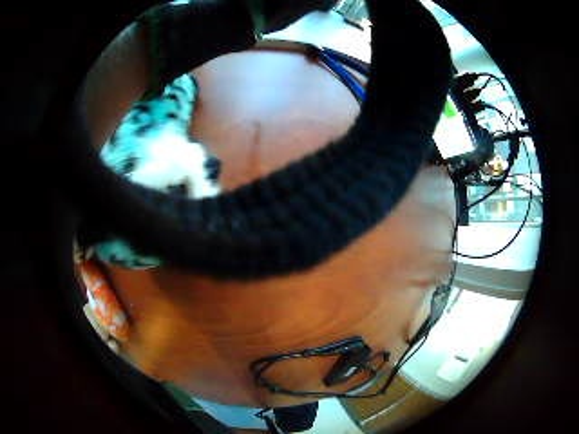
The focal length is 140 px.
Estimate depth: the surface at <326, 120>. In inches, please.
Maybe 4.6 in.
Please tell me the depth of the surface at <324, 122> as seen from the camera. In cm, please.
Roughly 11.6 cm from the viewpoint.
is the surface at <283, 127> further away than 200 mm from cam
No
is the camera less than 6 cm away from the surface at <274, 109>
No
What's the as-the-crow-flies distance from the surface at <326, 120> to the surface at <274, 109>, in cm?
The distance is about 5.1 cm.
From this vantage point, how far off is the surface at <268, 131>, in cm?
Roughly 10.8 cm.
